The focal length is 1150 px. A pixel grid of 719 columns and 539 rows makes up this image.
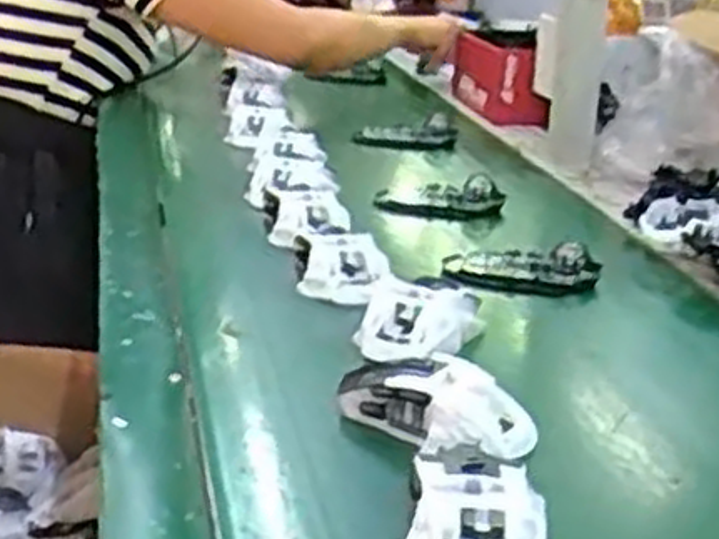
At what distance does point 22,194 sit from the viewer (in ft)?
4.685

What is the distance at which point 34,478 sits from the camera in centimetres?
110.0

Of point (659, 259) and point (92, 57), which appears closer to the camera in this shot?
point (659, 259)

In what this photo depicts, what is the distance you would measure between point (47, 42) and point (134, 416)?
84.5cm

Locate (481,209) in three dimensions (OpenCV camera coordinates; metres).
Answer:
(0.110, -0.054, 1.040)

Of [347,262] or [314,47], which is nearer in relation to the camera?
[347,262]

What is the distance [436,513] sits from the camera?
510 mm

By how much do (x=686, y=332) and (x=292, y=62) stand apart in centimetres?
87.3

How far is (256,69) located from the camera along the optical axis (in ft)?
4.865

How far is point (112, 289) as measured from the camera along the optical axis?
84.1cm

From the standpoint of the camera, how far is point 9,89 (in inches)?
55.18

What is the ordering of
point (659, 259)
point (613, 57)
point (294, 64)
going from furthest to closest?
1. point (294, 64)
2. point (613, 57)
3. point (659, 259)

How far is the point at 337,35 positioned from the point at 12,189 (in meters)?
0.459

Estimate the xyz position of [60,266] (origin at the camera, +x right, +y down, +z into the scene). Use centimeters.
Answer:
(-37.1, -0.4, 142.0)

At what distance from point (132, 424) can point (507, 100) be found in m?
0.804

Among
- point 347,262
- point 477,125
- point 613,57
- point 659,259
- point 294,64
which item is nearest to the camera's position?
point 347,262

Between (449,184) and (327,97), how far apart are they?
601mm

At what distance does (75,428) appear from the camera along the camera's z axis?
115.1 cm

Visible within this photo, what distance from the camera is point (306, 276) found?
837 millimetres

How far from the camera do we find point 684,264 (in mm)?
921

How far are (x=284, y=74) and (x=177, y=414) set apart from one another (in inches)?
36.91

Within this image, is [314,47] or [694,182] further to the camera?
[314,47]

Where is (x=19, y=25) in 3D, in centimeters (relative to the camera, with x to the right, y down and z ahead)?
(-40.9, -29.2, 138.8)
